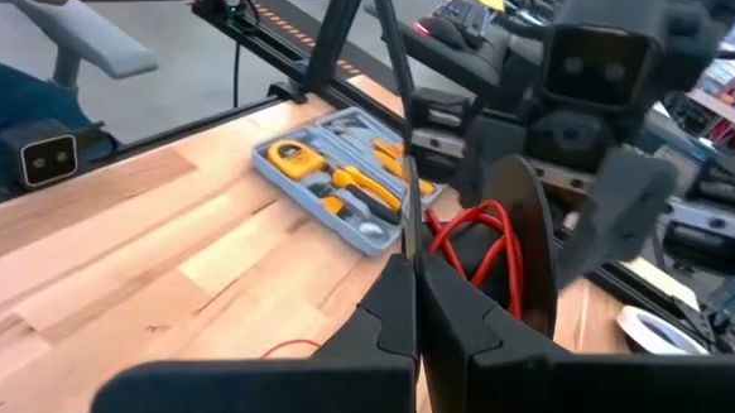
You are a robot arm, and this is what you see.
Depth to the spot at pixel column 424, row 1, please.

115 cm

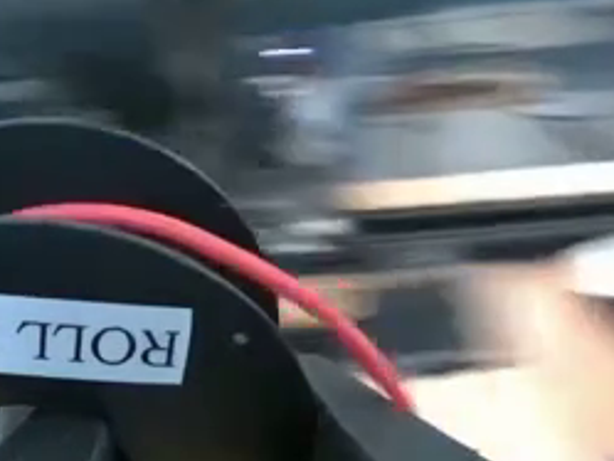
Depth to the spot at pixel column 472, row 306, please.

56 cm

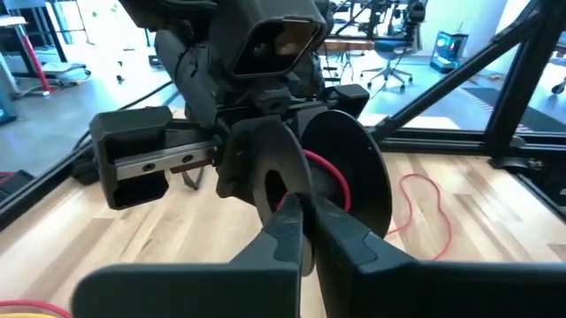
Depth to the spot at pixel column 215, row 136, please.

16 cm

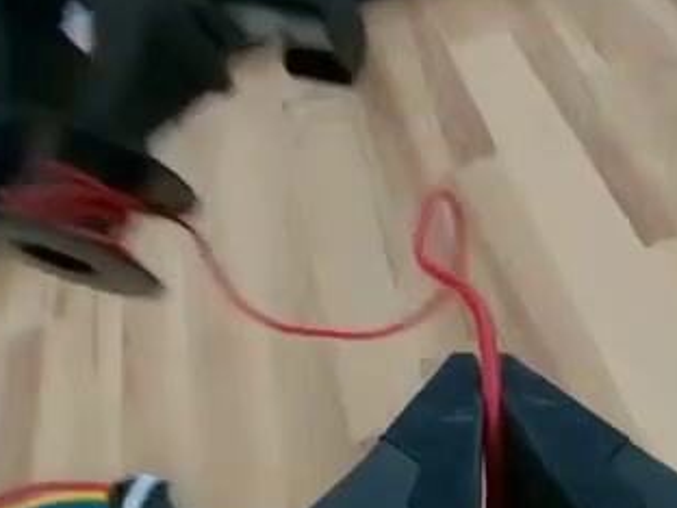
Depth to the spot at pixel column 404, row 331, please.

39 cm

